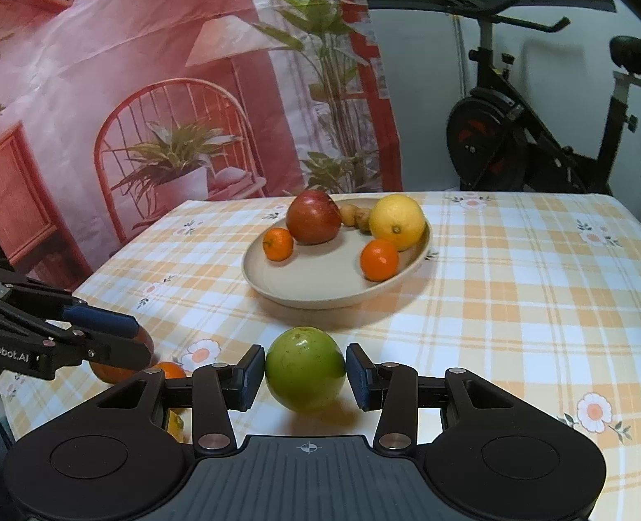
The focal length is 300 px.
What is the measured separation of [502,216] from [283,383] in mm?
336

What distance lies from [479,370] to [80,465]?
21.3 centimetres

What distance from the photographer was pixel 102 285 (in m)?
0.425

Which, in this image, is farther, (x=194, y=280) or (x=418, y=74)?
(x=418, y=74)

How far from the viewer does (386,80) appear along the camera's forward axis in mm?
893

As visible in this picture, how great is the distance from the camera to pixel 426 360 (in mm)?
198

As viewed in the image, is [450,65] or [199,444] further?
[450,65]

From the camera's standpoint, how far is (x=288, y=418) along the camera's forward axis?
184 millimetres

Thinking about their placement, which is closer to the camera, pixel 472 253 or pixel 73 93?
pixel 472 253

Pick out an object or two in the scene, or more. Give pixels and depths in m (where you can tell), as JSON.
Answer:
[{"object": "beige plate", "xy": [319, 296]}, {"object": "lemon", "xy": [397, 222], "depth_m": 0.274}, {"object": "green apple", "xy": [305, 362], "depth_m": 0.127}, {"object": "red apple", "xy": [313, 218], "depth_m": 0.324}]

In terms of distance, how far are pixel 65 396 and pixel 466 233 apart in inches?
19.30

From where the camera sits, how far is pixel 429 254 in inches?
11.86

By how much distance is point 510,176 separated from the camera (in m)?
1.060

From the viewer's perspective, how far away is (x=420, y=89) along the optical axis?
4.151 feet

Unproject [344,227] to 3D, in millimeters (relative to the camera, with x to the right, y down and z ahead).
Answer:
(30, -41, 377)

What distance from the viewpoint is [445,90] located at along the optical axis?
1.295 meters

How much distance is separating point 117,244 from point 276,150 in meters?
0.503

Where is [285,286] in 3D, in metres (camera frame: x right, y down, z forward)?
(-0.034, 0.026, 0.304)
